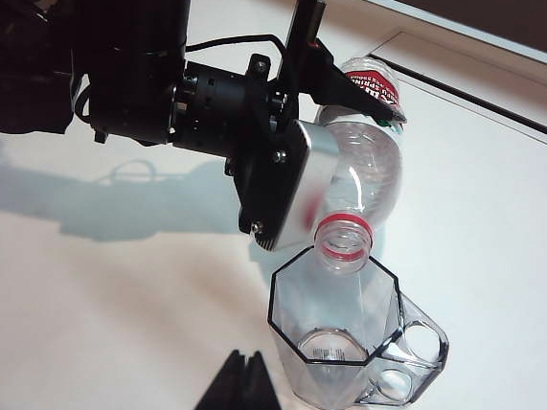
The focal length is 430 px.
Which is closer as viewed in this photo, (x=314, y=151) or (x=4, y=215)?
(x=314, y=151)

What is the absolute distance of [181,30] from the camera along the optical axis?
0.259m

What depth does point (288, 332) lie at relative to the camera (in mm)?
313

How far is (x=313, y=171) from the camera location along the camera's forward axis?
0.219 m

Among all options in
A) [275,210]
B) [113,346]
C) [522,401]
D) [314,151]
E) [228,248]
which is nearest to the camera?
[314,151]

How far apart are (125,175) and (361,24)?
440 mm

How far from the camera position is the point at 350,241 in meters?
0.238

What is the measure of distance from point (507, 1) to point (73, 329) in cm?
63.3

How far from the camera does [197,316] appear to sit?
371mm

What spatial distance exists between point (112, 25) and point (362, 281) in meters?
0.219

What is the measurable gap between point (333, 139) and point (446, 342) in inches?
5.42

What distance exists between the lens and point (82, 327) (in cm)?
37.2

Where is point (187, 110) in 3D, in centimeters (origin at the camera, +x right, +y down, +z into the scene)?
(-5.4, -6.0, 27.6)

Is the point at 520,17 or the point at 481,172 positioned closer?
the point at 481,172

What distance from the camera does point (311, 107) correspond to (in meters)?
0.550

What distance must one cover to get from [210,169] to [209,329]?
0.190m

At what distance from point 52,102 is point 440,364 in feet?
0.932

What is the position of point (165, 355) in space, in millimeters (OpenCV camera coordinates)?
(-85, 119, 351)

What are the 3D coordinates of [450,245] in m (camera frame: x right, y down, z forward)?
(0.165, 0.038, 0.401)

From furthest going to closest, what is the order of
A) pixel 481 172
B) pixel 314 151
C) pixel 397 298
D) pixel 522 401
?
pixel 481 172
pixel 522 401
pixel 397 298
pixel 314 151

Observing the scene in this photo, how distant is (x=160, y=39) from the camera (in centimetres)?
25.2

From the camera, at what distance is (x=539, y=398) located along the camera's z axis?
0.310 m
